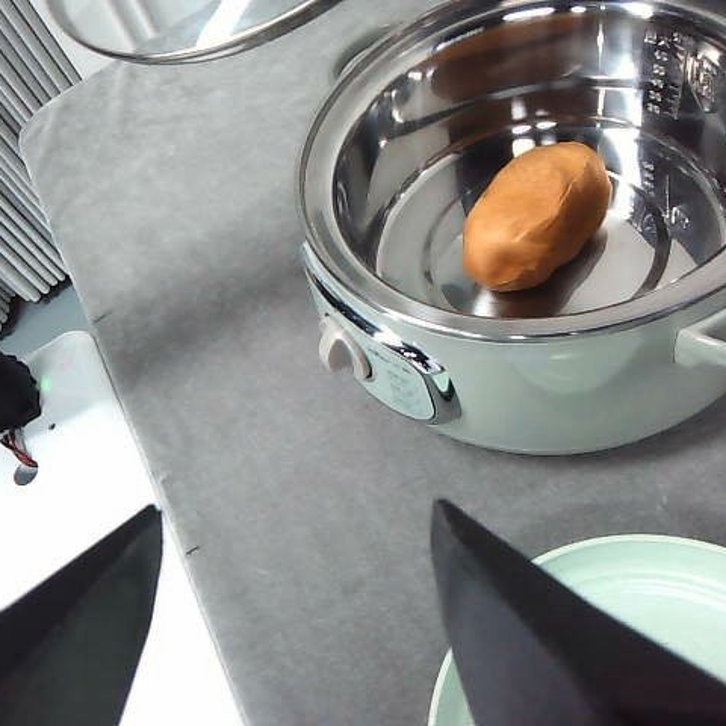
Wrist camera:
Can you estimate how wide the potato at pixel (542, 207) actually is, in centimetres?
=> Looks like 6.0 centimetres.
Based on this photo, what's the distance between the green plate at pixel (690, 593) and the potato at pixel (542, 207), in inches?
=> Looks like 7.8 inches.
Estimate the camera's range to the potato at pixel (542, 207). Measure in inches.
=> Estimated at 13.6 inches.
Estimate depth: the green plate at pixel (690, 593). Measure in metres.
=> That's 0.322 metres.
